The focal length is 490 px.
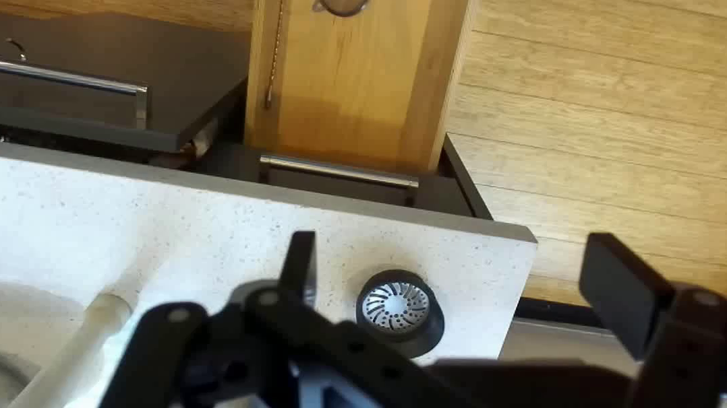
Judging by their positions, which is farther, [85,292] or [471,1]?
[471,1]

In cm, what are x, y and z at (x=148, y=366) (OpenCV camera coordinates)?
(-4.1, 3.1, 9.3)

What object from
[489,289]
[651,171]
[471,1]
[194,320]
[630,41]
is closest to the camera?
[194,320]

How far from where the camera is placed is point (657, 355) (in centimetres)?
9.2

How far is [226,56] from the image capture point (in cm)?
82.9

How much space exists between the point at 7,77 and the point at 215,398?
23.18 inches

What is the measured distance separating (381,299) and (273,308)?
0.374m

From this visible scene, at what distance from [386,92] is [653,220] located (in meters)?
1.021

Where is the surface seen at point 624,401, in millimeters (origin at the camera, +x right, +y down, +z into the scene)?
(41, 31, 79)

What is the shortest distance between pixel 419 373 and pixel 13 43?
2.502 ft

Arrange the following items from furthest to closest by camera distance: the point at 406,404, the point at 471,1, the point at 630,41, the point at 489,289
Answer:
the point at 630,41, the point at 471,1, the point at 489,289, the point at 406,404

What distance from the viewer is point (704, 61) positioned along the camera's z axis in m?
1.199

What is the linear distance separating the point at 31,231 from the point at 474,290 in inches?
17.16

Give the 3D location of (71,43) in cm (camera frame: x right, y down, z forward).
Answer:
(-44.0, -24.3, 74.0)

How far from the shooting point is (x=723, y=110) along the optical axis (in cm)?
124.9

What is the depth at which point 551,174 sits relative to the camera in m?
1.317

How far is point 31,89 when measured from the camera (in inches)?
20.87

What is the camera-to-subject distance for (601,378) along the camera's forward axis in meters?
0.095

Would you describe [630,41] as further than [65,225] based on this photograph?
Yes

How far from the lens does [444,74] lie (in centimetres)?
71.5

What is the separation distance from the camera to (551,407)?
3.41 inches

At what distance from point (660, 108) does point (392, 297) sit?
1.099 metres
